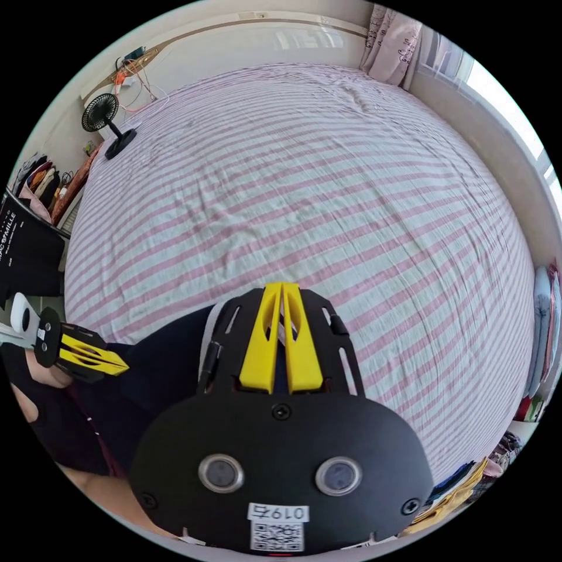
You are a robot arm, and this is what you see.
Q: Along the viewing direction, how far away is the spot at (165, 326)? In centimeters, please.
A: It's 22.6 centimeters away.
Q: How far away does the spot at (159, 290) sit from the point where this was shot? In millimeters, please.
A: Depth: 254 millimeters.
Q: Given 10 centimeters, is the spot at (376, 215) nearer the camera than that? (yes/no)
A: No.
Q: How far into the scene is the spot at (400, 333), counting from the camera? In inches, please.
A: 8.6 inches from the camera.
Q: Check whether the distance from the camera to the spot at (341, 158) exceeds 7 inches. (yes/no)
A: Yes.
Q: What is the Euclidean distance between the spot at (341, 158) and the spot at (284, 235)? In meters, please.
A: Just about 0.253 meters.
